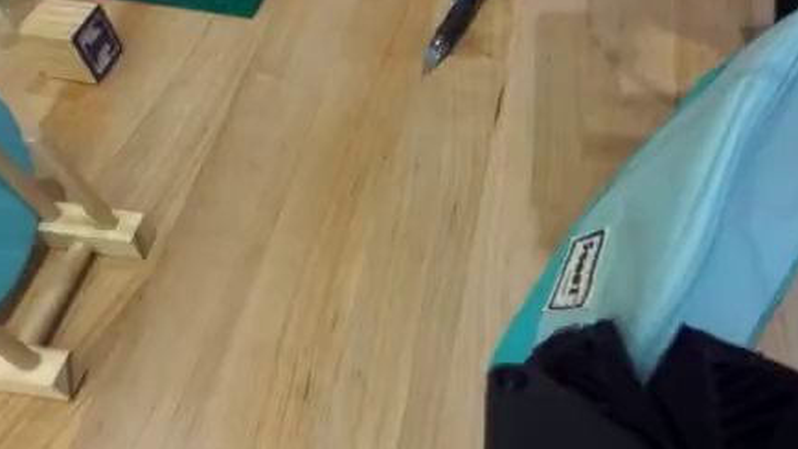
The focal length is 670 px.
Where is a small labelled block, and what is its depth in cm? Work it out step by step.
Position in the image: (68, 35)
Edges: (64, 78), (77, 0)
Apparent size = sqrt((77 - 64)^2 + (78 - 0)^2) = 79 px
Actual size: about 4.0 cm
Depth = focal length * actual size / apparent size = 670 * 4.0 / 79 = 33.9 cm
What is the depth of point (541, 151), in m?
0.329
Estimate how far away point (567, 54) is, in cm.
36.5
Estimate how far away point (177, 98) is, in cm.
34.7
